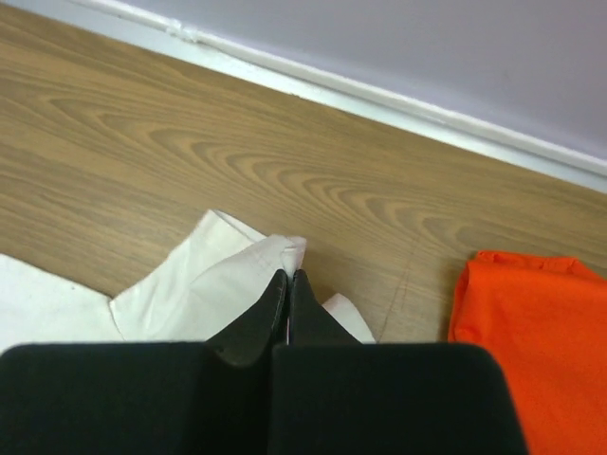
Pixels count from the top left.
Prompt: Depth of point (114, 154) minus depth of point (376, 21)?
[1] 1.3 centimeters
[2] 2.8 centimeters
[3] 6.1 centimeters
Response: [3] 6.1 centimeters

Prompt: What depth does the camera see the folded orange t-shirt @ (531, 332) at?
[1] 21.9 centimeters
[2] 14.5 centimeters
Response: [1] 21.9 centimeters

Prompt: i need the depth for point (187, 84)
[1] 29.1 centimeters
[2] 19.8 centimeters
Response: [1] 29.1 centimeters

